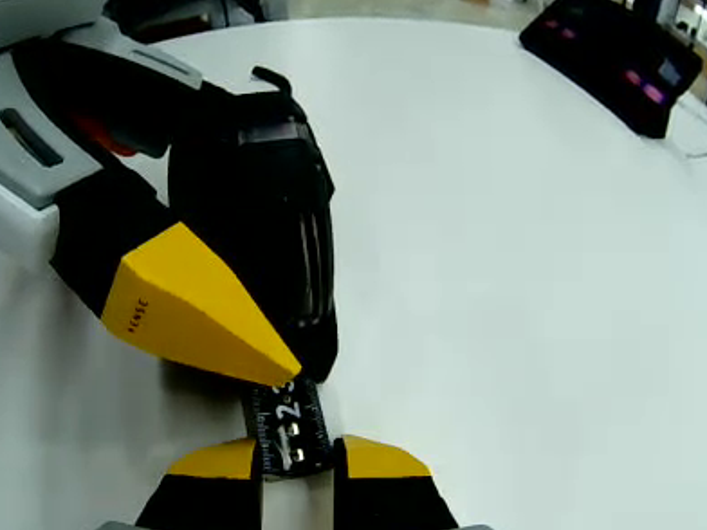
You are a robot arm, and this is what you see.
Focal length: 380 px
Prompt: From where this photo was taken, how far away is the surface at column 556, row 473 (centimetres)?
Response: about 12.2 centimetres

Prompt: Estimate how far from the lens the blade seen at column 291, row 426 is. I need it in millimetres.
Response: about 109 millimetres

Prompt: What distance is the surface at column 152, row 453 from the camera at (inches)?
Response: about 4.6 inches

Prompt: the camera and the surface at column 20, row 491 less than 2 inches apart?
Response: no

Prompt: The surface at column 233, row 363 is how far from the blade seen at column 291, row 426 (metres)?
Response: about 0.034 metres

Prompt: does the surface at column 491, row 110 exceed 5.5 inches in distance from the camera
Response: yes

